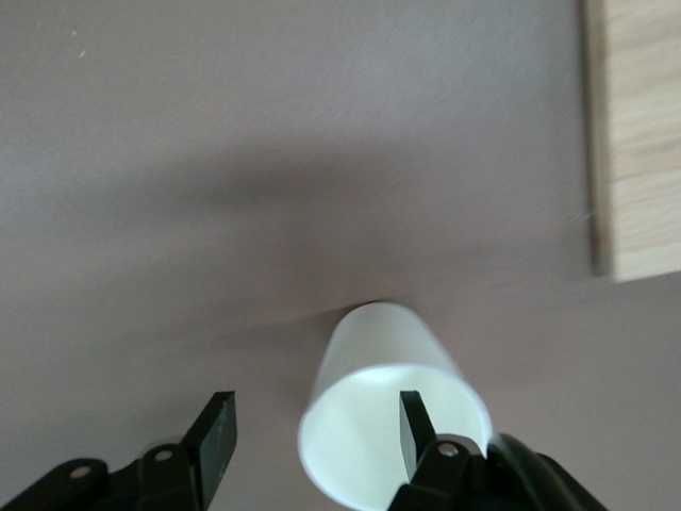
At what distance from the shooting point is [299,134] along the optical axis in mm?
208

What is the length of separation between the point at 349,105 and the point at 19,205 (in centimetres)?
18.4

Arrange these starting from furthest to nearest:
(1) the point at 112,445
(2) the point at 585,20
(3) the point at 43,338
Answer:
(1) the point at 112,445 > (3) the point at 43,338 > (2) the point at 585,20

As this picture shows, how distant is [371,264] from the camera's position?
0.746 ft

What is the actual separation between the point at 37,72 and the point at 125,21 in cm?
5.1

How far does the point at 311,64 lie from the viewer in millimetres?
198

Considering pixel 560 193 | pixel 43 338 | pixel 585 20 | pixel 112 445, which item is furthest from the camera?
pixel 112 445

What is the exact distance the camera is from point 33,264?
0.751 ft

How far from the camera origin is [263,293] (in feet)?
0.764

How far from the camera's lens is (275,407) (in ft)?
0.836

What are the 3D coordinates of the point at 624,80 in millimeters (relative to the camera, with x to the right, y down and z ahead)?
(127, -80, 185)

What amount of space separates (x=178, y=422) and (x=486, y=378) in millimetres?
194

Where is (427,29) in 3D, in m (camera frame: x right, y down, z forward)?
(0.040, -0.108, 0.193)

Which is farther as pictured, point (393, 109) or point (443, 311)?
point (443, 311)

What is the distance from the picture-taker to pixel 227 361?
0.806 feet

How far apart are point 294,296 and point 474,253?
0.102 m

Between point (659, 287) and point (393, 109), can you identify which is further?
point (659, 287)

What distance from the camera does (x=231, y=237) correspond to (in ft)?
0.734

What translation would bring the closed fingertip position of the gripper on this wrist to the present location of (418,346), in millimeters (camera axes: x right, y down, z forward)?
(44, -21, 17)

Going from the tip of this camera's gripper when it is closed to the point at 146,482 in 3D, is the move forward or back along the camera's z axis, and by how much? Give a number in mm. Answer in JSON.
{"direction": "back", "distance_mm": 65}

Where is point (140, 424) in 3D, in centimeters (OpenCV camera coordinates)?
(-12.8, 10.6, 25.9)

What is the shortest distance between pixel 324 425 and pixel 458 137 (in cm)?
15.6

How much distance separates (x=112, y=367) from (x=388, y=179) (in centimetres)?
19.9

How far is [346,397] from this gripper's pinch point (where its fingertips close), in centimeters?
6.8

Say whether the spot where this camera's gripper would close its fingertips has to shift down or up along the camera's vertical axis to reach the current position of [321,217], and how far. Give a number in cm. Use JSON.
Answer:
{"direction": "up", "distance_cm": 8.1}

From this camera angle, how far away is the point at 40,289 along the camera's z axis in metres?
0.233

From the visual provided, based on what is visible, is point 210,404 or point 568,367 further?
point 568,367
